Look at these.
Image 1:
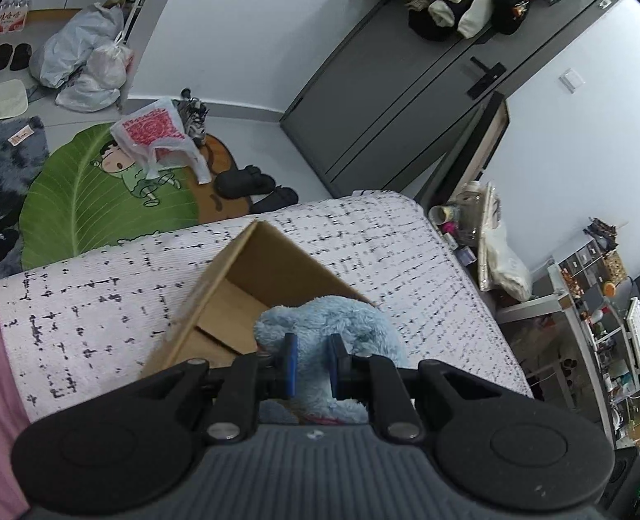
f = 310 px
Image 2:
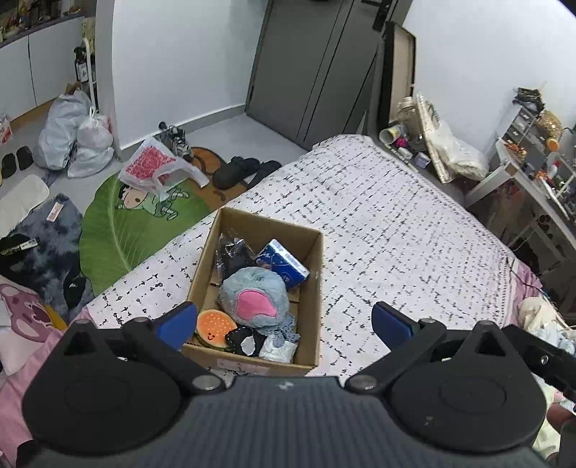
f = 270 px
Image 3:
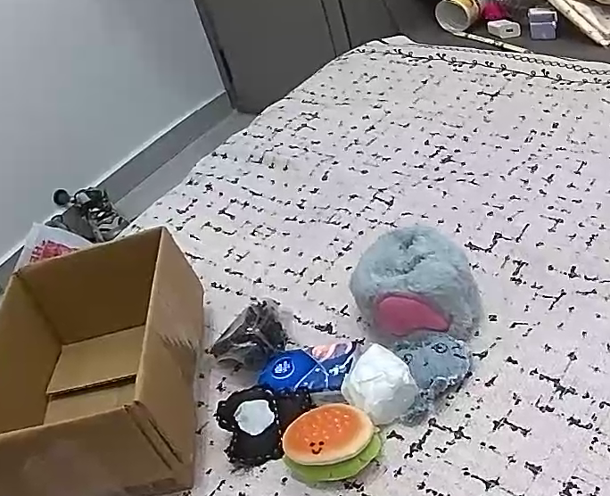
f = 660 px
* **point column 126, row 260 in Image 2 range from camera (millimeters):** 838
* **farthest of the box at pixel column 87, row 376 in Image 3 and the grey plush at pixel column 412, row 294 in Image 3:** box
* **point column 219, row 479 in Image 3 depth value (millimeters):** 434
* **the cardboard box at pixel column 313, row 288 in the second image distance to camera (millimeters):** 350
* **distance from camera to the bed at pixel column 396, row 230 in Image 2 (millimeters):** 562
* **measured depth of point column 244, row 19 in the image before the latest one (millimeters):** 1082
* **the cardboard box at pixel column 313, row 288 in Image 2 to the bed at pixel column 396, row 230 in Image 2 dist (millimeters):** 311
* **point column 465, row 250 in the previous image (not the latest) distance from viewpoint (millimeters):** 578
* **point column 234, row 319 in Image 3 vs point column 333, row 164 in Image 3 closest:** point column 234, row 319 in Image 3
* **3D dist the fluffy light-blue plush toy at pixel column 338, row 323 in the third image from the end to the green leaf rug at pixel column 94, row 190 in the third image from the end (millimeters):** 902
